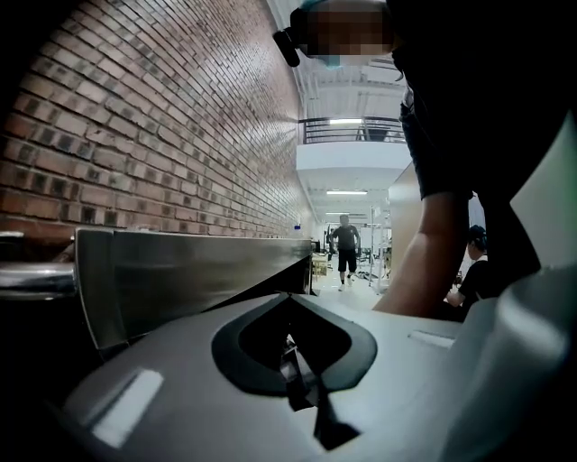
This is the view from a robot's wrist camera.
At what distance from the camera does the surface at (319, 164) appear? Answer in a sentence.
The distance from the camera to the surface at (319, 164) is 2.575m.
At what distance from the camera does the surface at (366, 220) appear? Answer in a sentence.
The distance from the camera to the surface at (366, 220) is 4.249m.
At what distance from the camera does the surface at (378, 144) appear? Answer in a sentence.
The distance from the camera to the surface at (378, 144) is 2.265m.
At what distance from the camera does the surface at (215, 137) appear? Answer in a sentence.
The distance from the camera to the surface at (215, 137) is 0.658m.
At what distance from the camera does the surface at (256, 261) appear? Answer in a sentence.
The distance from the camera to the surface at (256, 261) is 0.214m.
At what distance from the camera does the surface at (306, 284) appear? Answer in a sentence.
The distance from the camera to the surface at (306, 284) is 0.736m.
